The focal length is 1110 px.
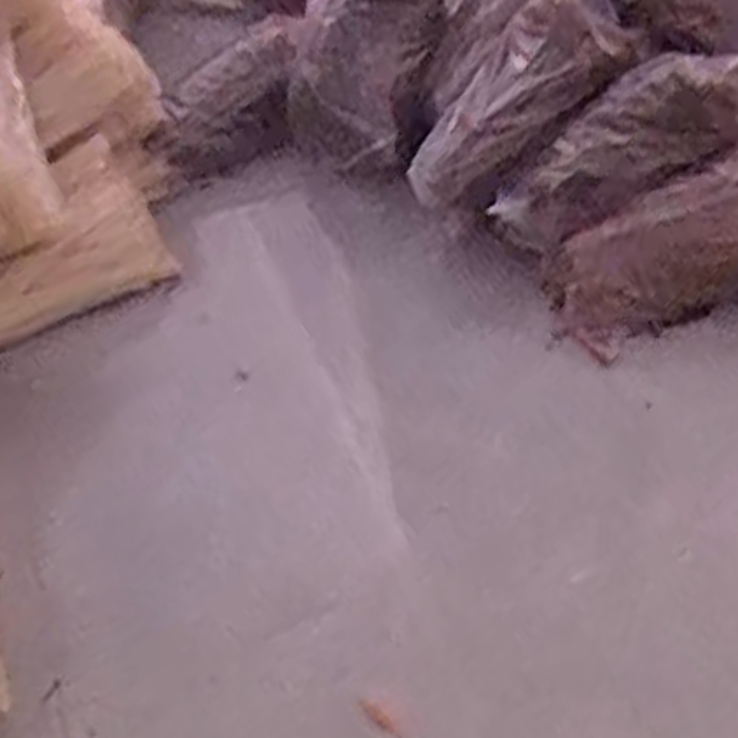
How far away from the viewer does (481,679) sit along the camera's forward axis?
4.194 feet

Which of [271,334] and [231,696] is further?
[271,334]

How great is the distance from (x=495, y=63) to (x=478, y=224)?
265 mm

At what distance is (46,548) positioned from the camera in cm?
145.3

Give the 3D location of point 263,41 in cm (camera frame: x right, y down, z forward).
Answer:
(-19.4, -60.4, 207.0)

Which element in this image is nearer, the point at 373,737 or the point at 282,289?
the point at 373,737

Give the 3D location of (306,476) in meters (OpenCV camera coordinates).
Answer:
(-0.089, 0.155, 1.616)

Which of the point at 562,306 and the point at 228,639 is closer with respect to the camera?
the point at 228,639

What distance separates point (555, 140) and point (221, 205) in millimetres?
566

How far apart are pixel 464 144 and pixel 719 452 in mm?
579

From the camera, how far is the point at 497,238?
1619 mm

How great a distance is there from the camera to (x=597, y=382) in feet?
5.095

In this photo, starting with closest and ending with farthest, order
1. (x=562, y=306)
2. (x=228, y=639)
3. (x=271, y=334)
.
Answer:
(x=228, y=639), (x=562, y=306), (x=271, y=334)

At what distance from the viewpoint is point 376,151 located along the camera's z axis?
1.830 meters

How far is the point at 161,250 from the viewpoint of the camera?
71.55 inches

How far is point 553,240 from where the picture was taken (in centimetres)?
160.1

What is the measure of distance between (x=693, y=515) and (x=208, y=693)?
632 mm

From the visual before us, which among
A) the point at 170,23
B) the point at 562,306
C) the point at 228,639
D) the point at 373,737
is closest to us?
the point at 373,737

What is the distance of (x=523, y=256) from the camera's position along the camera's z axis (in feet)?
5.262

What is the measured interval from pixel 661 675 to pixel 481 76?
3.041 ft

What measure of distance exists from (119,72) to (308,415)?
684 millimetres

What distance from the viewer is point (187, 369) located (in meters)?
1.705

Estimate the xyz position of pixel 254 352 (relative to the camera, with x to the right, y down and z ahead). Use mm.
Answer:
(-176, -26, 1732)
